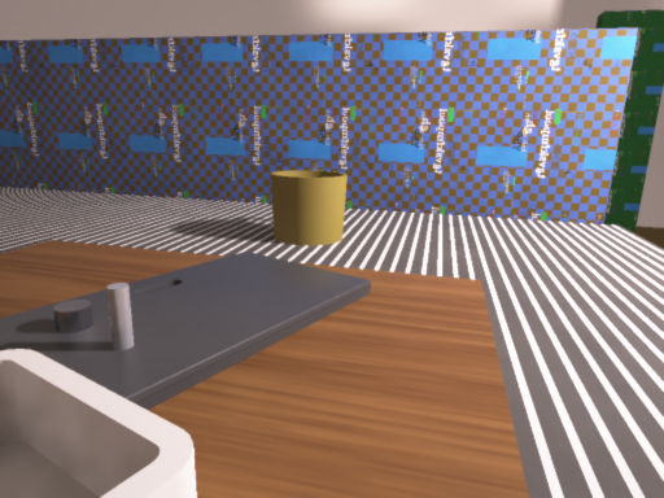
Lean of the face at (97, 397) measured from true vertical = 90 degrees
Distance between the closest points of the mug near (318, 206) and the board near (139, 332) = 7.3 centimetres
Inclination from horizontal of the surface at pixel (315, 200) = 88 degrees
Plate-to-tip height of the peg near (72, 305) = 1.1 centimetres
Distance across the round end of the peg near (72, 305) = 1.7 centimetres
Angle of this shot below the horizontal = 15 degrees
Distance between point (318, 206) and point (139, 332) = 24.3 centimetres
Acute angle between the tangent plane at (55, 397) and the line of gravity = 0 degrees
